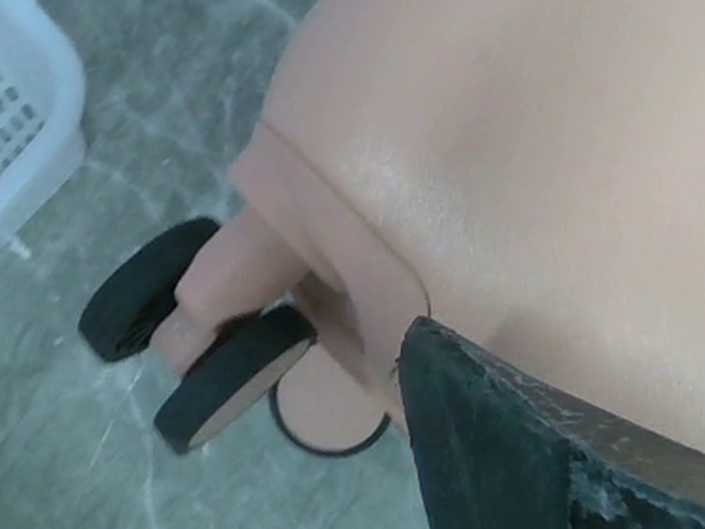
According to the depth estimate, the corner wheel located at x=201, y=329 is 22cm from the camera.
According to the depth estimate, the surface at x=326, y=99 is 20cm from the camera.
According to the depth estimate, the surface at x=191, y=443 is 23cm from the camera.
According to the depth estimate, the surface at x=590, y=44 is 18cm from the camera.
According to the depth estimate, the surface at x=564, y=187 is 18cm from the camera.
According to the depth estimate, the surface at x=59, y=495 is 41cm from the camera.
